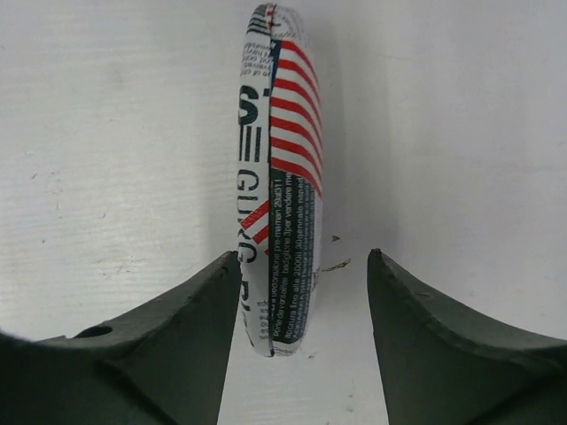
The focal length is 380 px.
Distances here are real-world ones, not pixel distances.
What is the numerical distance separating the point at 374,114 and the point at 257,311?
0.12 metres

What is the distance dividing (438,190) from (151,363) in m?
0.19

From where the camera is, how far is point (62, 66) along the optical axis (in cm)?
20.7

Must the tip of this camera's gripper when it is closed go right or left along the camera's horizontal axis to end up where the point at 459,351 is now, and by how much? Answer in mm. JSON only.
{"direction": "right", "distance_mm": 20}

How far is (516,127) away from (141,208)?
21.7cm

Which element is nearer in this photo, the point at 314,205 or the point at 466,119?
the point at 314,205

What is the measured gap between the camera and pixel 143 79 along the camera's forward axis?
0.683ft

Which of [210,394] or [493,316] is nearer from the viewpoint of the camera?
[210,394]

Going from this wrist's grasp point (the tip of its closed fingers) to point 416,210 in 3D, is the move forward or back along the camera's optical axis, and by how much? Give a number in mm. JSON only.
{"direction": "forward", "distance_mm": 66}

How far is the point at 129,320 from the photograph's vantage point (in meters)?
0.08

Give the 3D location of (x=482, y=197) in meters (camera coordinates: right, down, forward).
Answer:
(0.116, -0.009, 0.215)

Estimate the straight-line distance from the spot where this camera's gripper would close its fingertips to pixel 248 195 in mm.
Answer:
33

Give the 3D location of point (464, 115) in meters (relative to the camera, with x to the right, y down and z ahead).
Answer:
(0.103, -0.055, 0.210)

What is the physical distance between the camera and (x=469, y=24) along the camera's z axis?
0.21m

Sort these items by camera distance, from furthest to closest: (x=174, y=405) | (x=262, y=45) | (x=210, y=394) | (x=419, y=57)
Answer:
(x=419, y=57)
(x=262, y=45)
(x=210, y=394)
(x=174, y=405)

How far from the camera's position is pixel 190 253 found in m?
0.22

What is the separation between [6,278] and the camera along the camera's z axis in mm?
218

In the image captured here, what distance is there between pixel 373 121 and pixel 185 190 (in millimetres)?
111

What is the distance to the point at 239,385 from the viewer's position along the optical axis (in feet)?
0.74

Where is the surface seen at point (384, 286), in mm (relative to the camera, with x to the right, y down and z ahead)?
(30, 22, 113)

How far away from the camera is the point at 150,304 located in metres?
0.09

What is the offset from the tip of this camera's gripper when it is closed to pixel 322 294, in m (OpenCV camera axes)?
(0.015, 0.028, 0.071)

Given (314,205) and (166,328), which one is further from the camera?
(314,205)

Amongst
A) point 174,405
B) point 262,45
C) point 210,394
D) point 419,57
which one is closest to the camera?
point 174,405

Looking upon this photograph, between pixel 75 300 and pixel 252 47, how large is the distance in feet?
0.55

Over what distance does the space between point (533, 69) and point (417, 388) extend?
20.8 centimetres

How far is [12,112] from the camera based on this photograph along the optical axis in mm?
209
